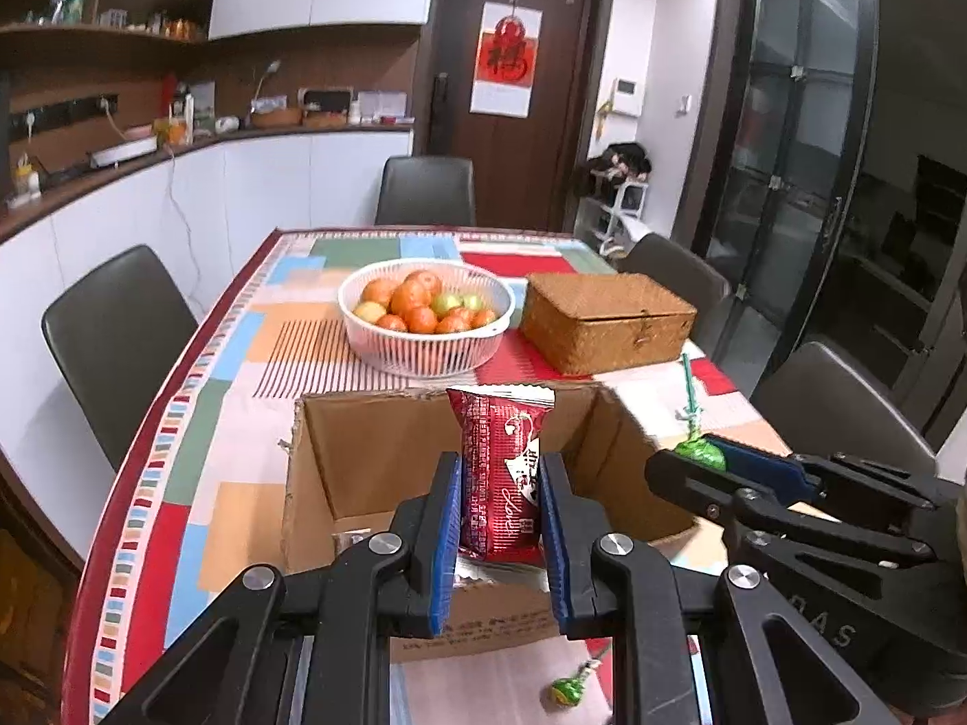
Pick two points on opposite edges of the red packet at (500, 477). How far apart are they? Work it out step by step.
Physical size ≈ 5.0 cm
Opposite edges: (500, 385), (500, 561)
Size in the image = 561 - 385 = 176 px
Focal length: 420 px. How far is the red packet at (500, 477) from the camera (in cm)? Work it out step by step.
Depth = focal length * physical size / size in the image = 420 * 5.0 / 176 = 11.9 cm
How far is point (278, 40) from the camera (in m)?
1.417
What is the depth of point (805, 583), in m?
0.066
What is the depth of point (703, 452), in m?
0.151
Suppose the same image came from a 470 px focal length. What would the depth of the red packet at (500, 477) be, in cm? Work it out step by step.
Depth = focal length * physical size / size in the image = 470 * 5.0 / 176 = 13.4 cm
